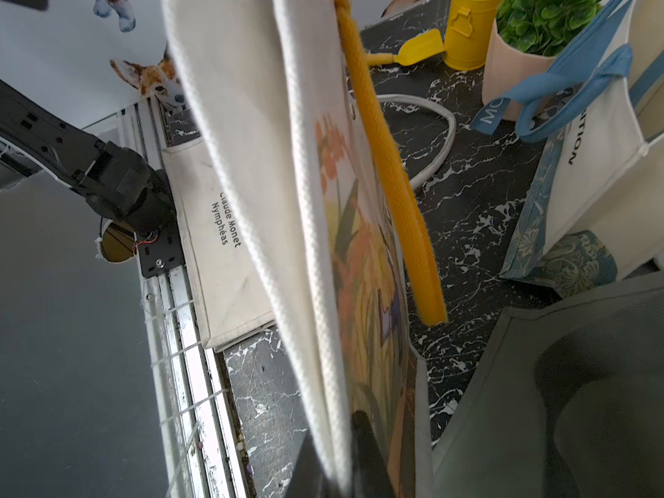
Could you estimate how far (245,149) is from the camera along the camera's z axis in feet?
0.205

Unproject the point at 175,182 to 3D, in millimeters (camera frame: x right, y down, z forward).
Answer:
(-282, -112, 567)

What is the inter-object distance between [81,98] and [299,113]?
2.656 ft

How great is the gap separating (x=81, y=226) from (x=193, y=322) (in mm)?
306

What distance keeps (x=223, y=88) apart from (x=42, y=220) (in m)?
0.749

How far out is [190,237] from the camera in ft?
1.701

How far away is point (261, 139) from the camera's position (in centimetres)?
6.5

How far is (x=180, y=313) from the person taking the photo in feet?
1.566

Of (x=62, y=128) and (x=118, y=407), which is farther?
(x=118, y=407)

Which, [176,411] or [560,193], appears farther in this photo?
[176,411]

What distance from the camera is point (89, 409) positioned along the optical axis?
441 mm

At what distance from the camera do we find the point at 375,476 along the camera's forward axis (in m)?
0.068

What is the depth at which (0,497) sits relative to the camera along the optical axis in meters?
0.413

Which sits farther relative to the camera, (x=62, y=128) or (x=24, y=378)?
(x=24, y=378)

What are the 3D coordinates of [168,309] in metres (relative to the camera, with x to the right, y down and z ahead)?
(-0.250, 0.087, 0.482)

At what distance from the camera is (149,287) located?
0.502 m

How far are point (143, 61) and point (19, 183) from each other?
0.339 metres
